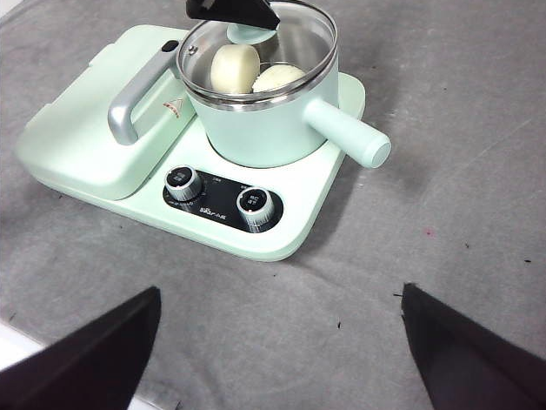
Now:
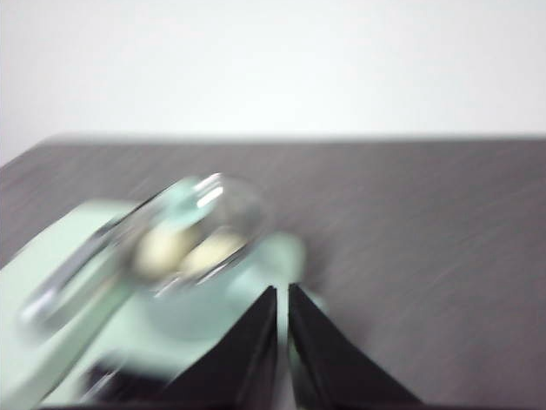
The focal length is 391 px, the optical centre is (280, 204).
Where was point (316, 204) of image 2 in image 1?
[386, 40]
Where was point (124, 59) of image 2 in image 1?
out of view
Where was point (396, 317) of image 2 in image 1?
[455, 165]
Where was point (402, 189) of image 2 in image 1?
[488, 28]
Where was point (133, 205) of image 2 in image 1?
[187, 29]
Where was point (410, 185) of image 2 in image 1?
[499, 25]
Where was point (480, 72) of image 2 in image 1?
out of view
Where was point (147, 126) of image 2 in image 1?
out of view
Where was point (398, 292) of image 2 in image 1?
[461, 140]
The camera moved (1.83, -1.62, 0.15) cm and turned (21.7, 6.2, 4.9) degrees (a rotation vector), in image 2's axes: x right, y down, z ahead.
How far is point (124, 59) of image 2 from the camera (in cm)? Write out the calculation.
In image 1: out of view, so can't triangulate
Estimated depth ~ 85.7 cm
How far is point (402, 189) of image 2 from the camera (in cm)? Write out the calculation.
In image 1: (488, 28)
Lens distortion: small
Corrected for the turn = (488, 28) rotated by (-21.7, -6.2, -4.9) degrees = (413, 178)
Shift in x = 413 - 402 = 11 px
Pixels from centre = 413 - 280 = 133 px
Depth = (focal length * move right - pixels from centre * move ahead) / shift = (391 * 1.83 - 133 * 0.15) / 11 = (715.53 - 19.95) / 11 = 695.58 / 11 = 63.2 cm
